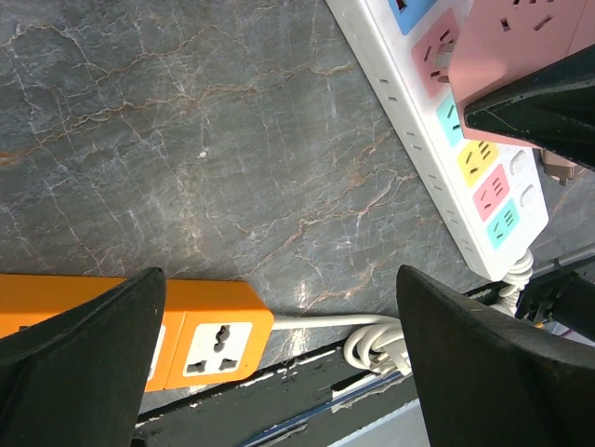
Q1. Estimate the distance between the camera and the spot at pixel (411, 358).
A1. 13.3 centimeters

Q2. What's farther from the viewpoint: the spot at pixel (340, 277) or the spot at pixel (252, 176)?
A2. the spot at pixel (340, 277)

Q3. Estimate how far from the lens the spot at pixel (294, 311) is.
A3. 28.0 centimeters

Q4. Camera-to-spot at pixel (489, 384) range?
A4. 8.3 centimeters

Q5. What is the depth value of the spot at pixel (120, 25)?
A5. 16.0 centimeters

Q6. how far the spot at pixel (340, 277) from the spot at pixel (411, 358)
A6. 16.1 centimeters

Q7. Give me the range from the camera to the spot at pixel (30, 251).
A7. 17.4 centimeters

